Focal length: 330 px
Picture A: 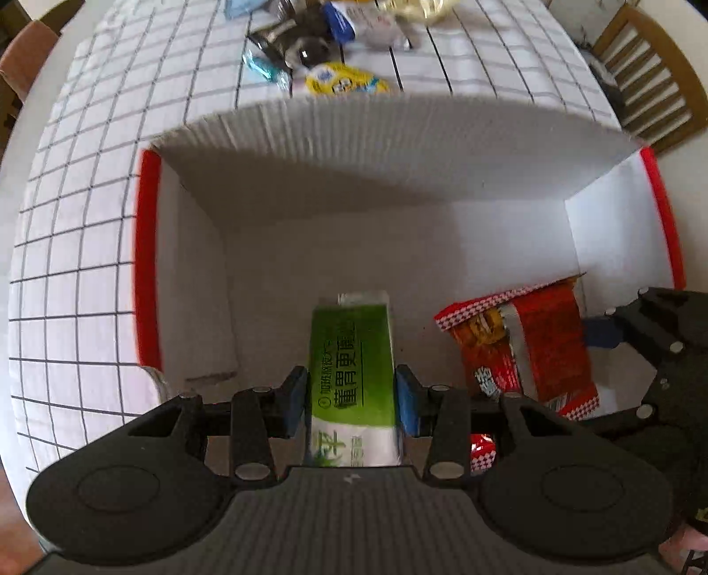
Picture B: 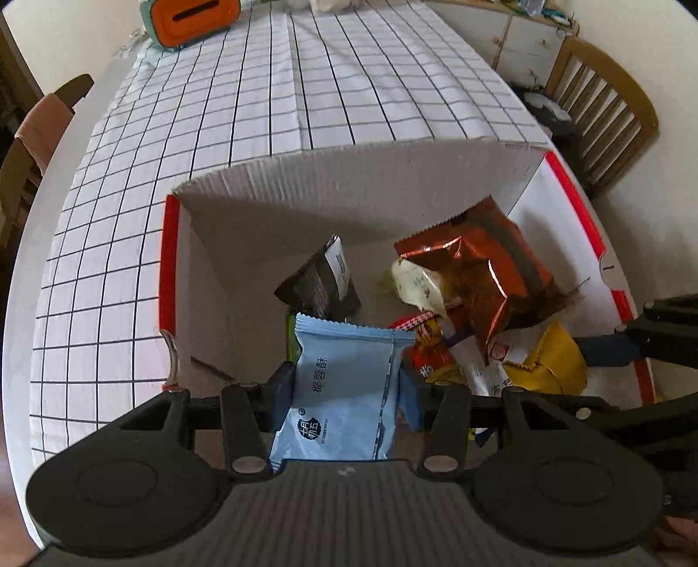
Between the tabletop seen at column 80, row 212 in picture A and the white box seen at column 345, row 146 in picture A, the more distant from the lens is the tabletop.
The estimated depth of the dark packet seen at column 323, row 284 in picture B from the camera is 21.4 centimetres.
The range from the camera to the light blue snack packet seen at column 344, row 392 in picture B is 13.4 centimetres.
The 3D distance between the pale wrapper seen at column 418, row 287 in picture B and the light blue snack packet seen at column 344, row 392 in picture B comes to 11.5 centimetres.
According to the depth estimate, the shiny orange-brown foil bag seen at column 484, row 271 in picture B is 16.7 centimetres from the camera.
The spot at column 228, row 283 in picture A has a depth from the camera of 20.9 centimetres.
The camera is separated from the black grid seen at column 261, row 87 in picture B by 38.8 centimetres.
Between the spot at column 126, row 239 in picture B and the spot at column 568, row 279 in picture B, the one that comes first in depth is the spot at column 568, row 279 in picture B.
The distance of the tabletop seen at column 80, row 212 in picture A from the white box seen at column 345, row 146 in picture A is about 24.5 centimetres.
